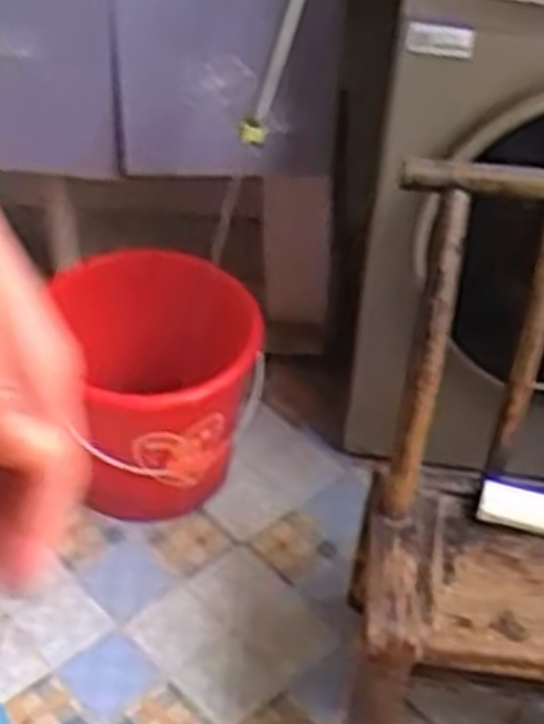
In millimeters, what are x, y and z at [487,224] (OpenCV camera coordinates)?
(273, -173, 1441)

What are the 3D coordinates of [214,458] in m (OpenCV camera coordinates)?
(-0.079, 0.135, 1.568)

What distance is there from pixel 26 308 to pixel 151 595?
120.2 centimetres

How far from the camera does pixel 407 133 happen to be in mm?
1381

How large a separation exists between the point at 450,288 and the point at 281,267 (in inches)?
26.11

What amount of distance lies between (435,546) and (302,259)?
25.18 inches

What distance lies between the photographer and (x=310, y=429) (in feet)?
5.75

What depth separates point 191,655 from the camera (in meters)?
1.45

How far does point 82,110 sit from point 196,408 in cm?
42.9

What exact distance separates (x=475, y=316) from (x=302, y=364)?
0.36 m

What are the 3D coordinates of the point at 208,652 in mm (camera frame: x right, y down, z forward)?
(-82, 378, 1452)

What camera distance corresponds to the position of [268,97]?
1433mm

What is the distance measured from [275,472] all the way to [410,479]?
55.1cm

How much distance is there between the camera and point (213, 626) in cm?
149.0

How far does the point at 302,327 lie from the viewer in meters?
1.87

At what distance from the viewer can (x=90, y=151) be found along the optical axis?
5.174 feet

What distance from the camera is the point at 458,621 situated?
1163 mm

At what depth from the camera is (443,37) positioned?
1238 millimetres
